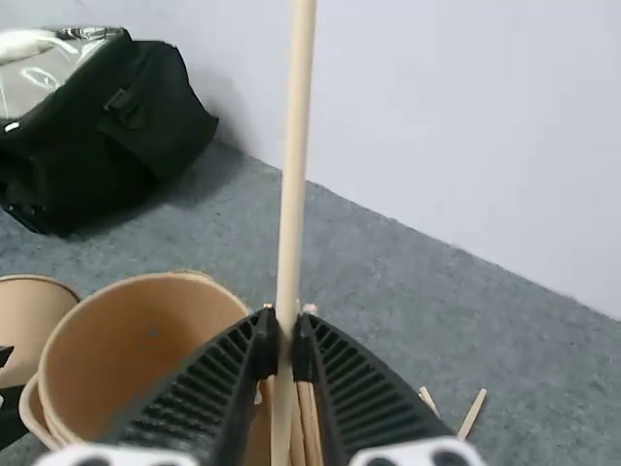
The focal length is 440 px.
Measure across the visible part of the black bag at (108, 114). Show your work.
Physical size: about 23.8 cm
Endpoints: (108, 28), (108, 214)
Size in pixels = 214 - 28 = 186 px
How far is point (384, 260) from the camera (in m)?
0.517
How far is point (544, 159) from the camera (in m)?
0.446
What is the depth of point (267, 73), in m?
0.585
